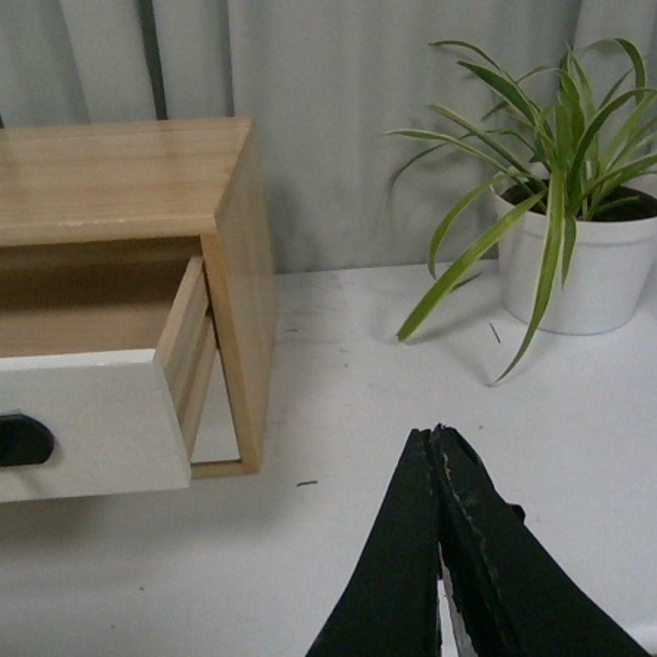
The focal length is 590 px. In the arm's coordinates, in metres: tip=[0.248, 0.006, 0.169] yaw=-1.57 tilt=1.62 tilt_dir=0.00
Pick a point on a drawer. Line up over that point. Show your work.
Drawer: pixel (76, 413)
Spot straight below the gripper: below the picture
Gap right in the picture: about -0.129 m
Gap up in the picture: about 0.120 m
Picture right, in the arm's axes = (cos(yaw), sin(yaw)) = (cos(-1.57), sin(-1.57)) = (0.001, -1.000)
Picture up, in the arm's axes = (-sin(yaw), cos(yaw)) = (1.000, 0.001)
Move = gap right * picture right + gap up * picture up = -0.129 * (0.001, -1.000) + 0.120 * (1.000, 0.001) = (0.120, 0.129) m
Goal = tip + move = (0.248, 0.006) + (0.120, 0.129) = (0.368, 0.135) m
Distance to move = sqrt(0.120^2 + 0.129^2) = 0.176 m
Lined up before moving (within 0.02 m)? 0.176 >= 0.02, so no
